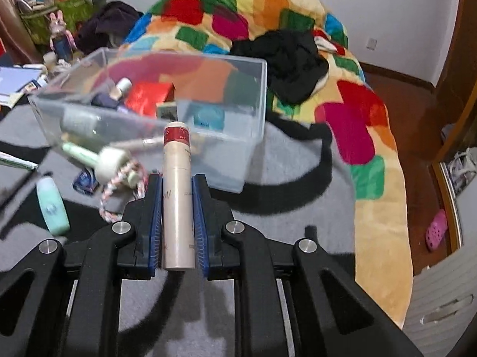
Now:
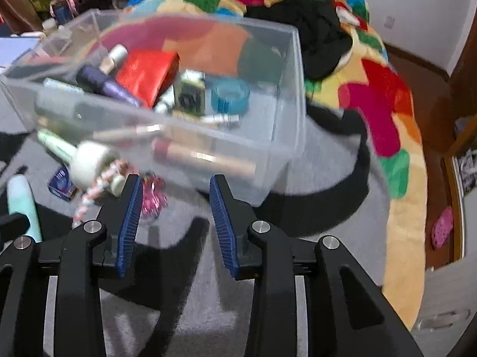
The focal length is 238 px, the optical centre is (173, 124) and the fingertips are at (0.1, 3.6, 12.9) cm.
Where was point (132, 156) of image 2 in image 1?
[142, 160]
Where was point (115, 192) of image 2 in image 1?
[131, 184]
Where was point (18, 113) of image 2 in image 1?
[43, 129]
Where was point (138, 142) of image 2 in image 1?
[145, 151]
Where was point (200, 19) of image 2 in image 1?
[190, 55]
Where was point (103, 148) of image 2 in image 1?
[121, 151]
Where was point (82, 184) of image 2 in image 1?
[105, 179]
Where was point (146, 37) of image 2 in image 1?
[145, 71]
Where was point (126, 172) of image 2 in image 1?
[138, 170]
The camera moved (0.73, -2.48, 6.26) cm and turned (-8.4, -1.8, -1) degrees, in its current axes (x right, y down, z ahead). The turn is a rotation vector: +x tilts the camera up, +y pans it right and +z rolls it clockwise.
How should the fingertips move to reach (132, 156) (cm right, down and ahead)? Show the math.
In image 1: (142, 160)
Lens distortion: small
Corrected for the turn = (142, 160) rotated by (8.4, 1.8, 1) degrees = (150, 124)
Parallax in y = 124 - 156 = -32 px
Pixels from centre = 124 - 124 = 0 px
Depth = (focal length * move down - pixels from centre * move ahead) / parallax = (238 * (-2.48) - 0 * 6.26) / (-32) = (-590.24 - 0) / (-32) = -590.24 / (-32) = 18.4 cm
Right of the camera = (x - centre x) * depth / focal length = (132 - 173) * 18.4 / 238 = -3.2 cm
Down from the camera = (y - centre y) * depth / focal length = (156 - 124) * 18.4 / 238 = 2.5 cm
From the fingertips = (right, down, depth) - fingertips = (-3.2, 2.5, 18.4) - (0.1, 3.6, 12.9) = (-3.3, -1.1, 5.5) cm
Would the fingertips close on that exact spot? no
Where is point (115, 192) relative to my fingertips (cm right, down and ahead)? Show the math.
In image 1: (131, 184)
Lens distortion: small
Corrected for the turn = (131, 184) rotated by (8.4, 1.8, 1) degrees = (139, 147)
Parallax in y = 147 - 192 = -45 px
Pixels from centre = 147 - 124 = 23 px
Depth = (focal length * move down - pixels from centre * move ahead) / parallax = (238 * (-2.48) - 23 * 6.26) / (-45) = (-590.24 - 143.98) / (-45) = -734.22 / (-45) = 16.3 cm
Right of the camera ~ -4.1 cm
Down from the camera ~ 4.9 cm
From the fingertips = (right, down, depth) - fingertips = (-4.1, 4.9, 16.3) - (0.1, 3.6, 12.9) = (-4.2, 1.3, 3.4) cm
Would the fingertips close on that exact spot? no
